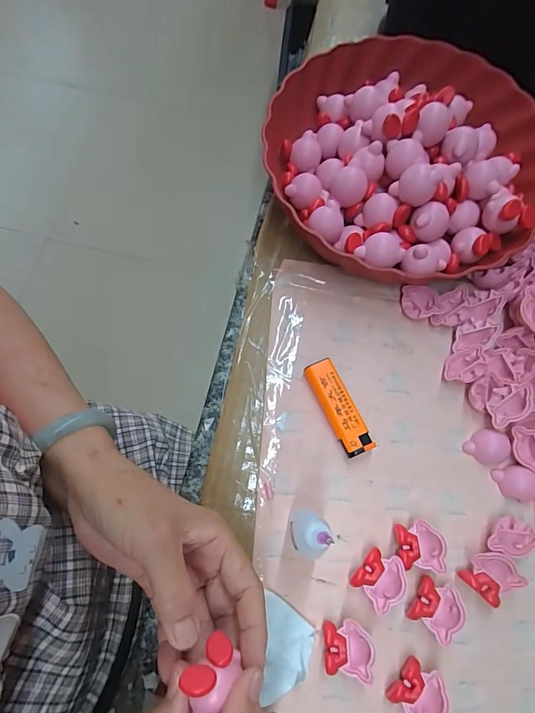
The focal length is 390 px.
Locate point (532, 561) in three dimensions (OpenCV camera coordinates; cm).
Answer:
(19.9, 15.7, 28.0)

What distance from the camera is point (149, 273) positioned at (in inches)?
51.83

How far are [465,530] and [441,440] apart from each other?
2.78 inches

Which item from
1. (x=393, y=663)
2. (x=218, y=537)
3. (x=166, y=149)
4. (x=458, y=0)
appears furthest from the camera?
(x=166, y=149)

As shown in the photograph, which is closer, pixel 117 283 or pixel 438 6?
pixel 438 6

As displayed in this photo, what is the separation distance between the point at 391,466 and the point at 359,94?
1.093 feet

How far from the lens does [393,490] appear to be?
0.958 feet

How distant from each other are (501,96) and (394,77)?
0.10m

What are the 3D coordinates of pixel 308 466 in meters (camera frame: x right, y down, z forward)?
(0.032, 0.088, 0.294)

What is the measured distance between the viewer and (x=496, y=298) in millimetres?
346

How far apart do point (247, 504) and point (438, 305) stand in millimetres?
229

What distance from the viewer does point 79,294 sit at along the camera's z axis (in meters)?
1.36

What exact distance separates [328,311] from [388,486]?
6.12 inches

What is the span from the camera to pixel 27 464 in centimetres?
20.0

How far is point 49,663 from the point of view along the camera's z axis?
216 millimetres

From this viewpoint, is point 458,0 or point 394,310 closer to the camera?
point 394,310

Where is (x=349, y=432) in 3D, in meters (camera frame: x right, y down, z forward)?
(0.062, 0.062, 0.296)

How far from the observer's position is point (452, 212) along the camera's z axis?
14.66 inches

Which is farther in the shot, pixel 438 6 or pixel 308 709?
pixel 438 6

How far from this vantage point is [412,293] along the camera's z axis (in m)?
0.35

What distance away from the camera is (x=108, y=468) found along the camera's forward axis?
0.22 meters

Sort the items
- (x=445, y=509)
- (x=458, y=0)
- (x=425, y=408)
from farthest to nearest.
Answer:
(x=458, y=0) > (x=425, y=408) > (x=445, y=509)

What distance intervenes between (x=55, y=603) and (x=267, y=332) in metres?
0.25
